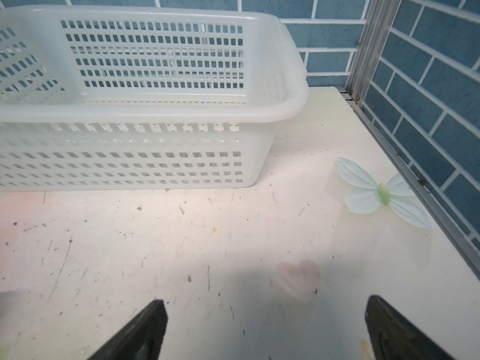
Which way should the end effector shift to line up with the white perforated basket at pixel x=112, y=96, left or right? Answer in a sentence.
With respect to the fingers, the white perforated basket at pixel x=112, y=96 is located on the left.
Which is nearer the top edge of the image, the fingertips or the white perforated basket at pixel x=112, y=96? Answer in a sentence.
The white perforated basket at pixel x=112, y=96 is closer to the top edge than the fingertips.
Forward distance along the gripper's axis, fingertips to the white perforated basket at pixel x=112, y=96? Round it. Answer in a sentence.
In the pointing direction, the distance still to close between the jaws and the white perforated basket at pixel x=112, y=96 is 12 inches.
